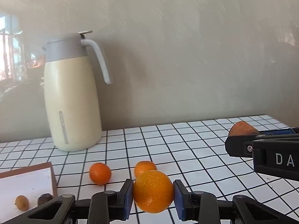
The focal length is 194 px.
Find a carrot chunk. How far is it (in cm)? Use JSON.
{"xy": [241, 129], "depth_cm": 17.0}
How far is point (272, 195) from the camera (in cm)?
27.8
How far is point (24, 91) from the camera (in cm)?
48.6
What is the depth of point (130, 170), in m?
0.372
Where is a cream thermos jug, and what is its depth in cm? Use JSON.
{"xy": [72, 94], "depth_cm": 38.9}
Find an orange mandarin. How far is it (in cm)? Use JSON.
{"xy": [153, 190], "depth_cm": 13.6}
